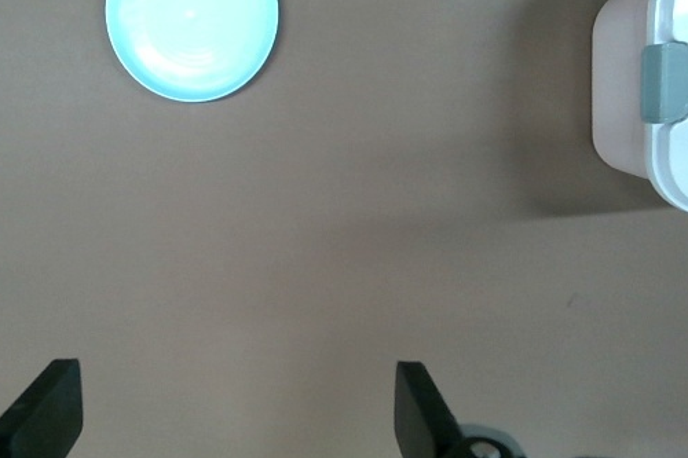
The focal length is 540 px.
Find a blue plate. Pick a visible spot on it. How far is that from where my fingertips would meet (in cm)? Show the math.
Where the fingertips would meet: pixel (237, 391), depth ≈ 16.4 cm
Blue plate: pixel (191, 4), depth ≈ 57.6 cm
Forward = object depth − fingertip depth = 57.6 − 16.4 = 41.2 cm
Right of the fingertips ≈ -7.6 cm
Down from the fingertips ≈ -26.3 cm
Total distance = √(forward² + right² + down²) = √(41.2² + (-7.6)² + (-26.3)²) = 49.5 cm
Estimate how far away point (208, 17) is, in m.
0.58
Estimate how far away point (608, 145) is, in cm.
55.4
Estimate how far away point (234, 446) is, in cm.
67.0
